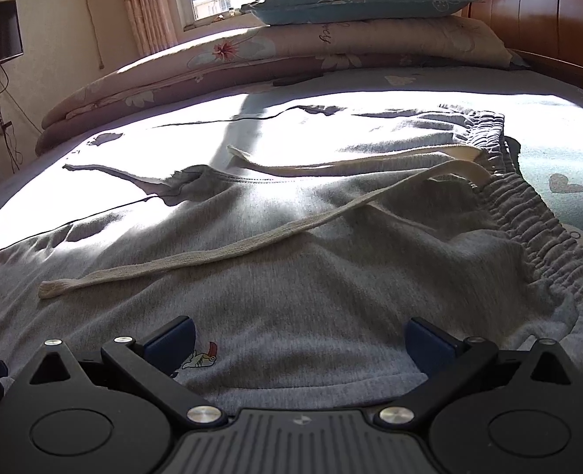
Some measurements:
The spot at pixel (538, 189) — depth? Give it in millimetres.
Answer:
about 208 millimetres
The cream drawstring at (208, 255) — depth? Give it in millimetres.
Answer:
about 210 millimetres
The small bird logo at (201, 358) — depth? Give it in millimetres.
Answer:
about 150 millimetres
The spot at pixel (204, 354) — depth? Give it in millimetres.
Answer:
about 152 millimetres
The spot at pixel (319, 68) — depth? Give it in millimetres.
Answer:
about 903 millimetres
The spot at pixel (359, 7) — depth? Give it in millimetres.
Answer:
about 761 millimetres
